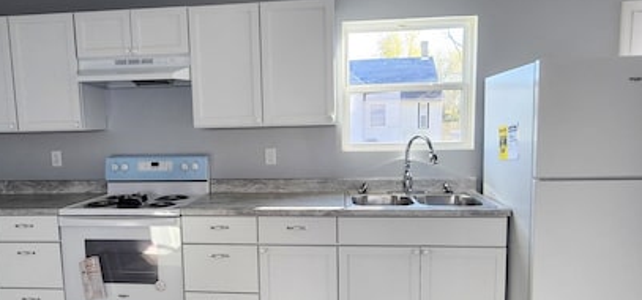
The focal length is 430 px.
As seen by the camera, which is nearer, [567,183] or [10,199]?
[567,183]

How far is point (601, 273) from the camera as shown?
2061 mm

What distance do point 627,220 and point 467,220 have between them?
682 millimetres

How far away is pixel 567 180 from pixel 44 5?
344 cm

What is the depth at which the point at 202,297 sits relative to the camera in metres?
2.42

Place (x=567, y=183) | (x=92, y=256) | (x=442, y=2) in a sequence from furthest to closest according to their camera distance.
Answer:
1. (x=442, y=2)
2. (x=92, y=256)
3. (x=567, y=183)

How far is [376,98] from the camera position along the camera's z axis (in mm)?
3013

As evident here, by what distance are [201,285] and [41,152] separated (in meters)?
1.72

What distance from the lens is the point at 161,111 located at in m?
3.01

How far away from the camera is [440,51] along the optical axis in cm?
300

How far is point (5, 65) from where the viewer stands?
2702 millimetres

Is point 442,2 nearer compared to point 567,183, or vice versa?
point 567,183

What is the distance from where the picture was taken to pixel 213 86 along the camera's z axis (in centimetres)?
269

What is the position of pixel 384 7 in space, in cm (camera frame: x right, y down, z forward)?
(40, -93, 291)

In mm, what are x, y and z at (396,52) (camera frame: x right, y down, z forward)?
(505, -656, 2999)

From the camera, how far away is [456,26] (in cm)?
296

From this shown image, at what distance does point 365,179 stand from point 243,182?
33.6 inches

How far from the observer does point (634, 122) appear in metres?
2.01

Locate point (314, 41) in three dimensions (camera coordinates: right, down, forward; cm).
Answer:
(-5, -65, 265)

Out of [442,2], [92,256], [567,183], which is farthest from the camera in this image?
[442,2]

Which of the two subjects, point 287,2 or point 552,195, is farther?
point 287,2

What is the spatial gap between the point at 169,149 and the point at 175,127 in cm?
17

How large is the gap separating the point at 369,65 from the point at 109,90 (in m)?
1.87
